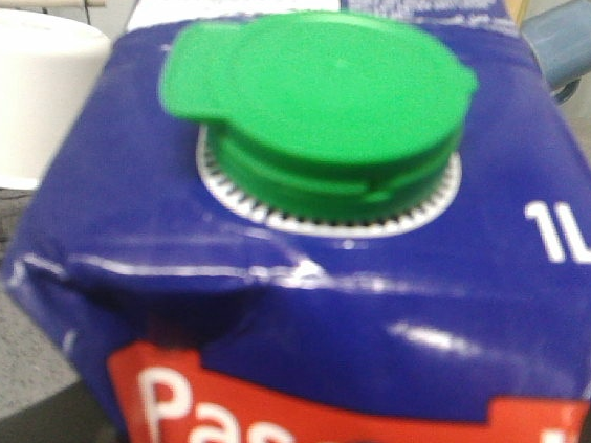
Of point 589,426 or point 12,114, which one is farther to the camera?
point 12,114

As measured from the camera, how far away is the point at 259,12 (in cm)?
8.7

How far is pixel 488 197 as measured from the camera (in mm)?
60

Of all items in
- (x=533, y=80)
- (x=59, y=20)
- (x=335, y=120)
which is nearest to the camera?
(x=335, y=120)

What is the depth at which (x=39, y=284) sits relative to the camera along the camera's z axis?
0.177ft

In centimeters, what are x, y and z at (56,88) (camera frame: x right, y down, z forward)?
(-13.1, -7.3, 28.4)

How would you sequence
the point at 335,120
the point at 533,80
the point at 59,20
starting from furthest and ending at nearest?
the point at 59,20, the point at 533,80, the point at 335,120

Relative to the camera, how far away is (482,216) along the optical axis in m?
0.058

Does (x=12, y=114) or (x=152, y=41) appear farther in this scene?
(x=12, y=114)

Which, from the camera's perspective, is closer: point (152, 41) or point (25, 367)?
point (152, 41)

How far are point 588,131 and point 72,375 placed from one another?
2.375 ft

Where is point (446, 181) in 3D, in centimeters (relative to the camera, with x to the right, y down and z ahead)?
(1.8, -0.5, 6.0)

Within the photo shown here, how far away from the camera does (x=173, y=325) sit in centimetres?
5.6

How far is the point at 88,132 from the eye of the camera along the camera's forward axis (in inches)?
2.52

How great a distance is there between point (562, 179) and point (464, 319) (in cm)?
2.3

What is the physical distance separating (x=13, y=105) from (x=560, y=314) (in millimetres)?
297

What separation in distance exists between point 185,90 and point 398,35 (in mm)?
27

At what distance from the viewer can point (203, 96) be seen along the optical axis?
0.056m

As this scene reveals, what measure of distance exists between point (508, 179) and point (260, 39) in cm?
3.4

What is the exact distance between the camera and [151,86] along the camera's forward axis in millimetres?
70

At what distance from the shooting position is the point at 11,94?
0.907ft

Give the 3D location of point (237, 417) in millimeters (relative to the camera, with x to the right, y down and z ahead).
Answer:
(-6, 21, 58)
